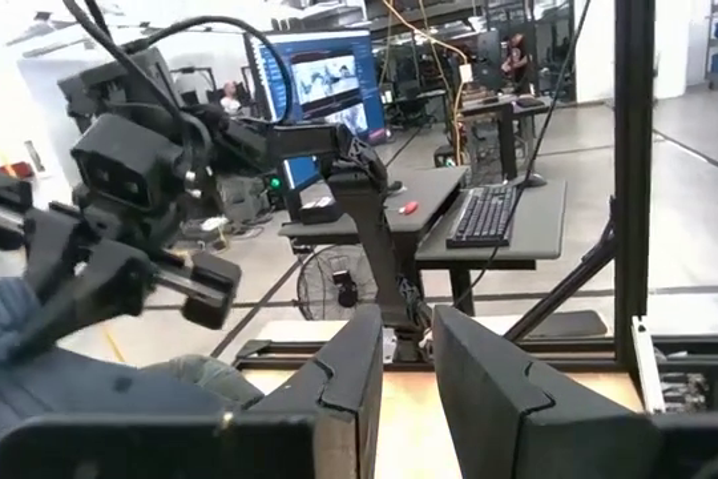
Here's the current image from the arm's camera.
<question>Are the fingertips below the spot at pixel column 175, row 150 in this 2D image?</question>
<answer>yes</answer>
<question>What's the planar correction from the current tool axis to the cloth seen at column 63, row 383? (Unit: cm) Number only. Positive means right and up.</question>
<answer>[-17.1, -9.3]</answer>
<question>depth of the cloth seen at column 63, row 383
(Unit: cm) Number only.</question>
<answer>22.8</answer>
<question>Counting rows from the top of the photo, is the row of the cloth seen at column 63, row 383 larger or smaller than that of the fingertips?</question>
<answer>larger</answer>
